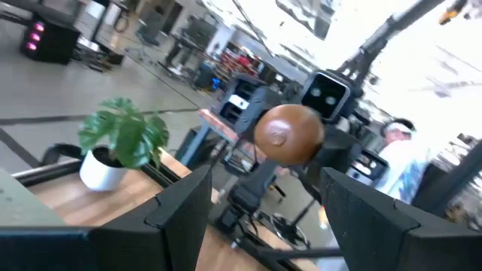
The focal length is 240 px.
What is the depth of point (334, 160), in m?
0.22
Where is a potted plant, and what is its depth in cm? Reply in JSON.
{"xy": [136, 134], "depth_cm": 48.8}
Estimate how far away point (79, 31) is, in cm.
312.4
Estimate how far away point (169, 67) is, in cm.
526.8
